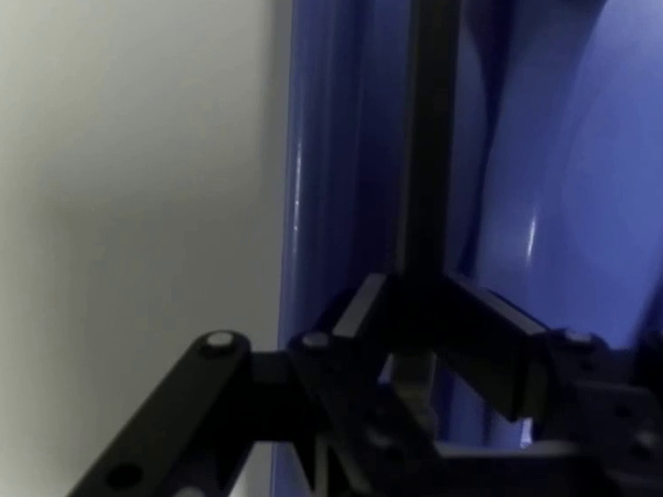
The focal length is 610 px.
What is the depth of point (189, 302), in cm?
24.0
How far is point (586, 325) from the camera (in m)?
0.224
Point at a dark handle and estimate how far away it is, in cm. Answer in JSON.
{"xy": [434, 95], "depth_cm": 14.7}
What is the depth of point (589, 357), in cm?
11.7
